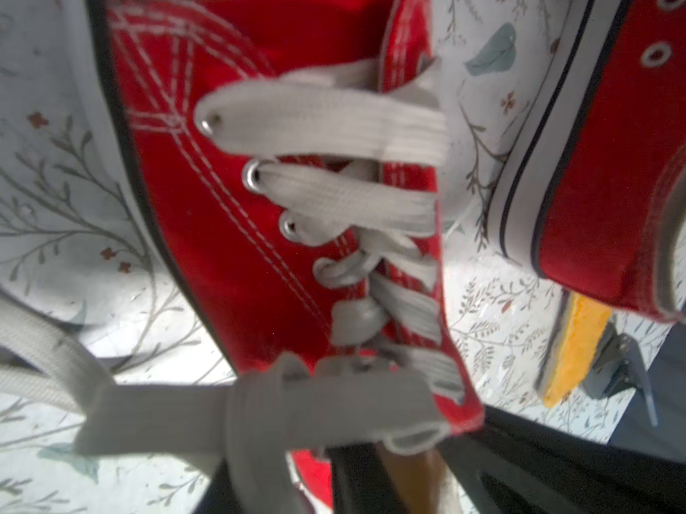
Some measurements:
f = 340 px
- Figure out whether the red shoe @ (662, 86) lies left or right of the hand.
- right
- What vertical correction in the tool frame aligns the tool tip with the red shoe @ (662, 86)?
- up: 0.069 metres
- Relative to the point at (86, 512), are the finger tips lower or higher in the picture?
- higher
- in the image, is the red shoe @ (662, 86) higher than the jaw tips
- yes
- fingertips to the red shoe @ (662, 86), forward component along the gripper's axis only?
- 0.078 metres
